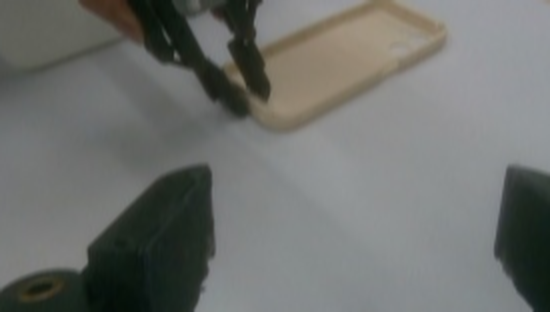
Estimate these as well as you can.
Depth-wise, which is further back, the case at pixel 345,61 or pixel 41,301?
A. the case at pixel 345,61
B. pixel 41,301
A
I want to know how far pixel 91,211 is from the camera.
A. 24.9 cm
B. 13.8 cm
A
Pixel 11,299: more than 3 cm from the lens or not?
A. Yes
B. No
A
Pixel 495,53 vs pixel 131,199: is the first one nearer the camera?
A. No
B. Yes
A
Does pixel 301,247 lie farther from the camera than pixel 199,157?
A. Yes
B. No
B
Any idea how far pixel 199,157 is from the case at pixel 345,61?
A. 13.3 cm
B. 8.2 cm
A
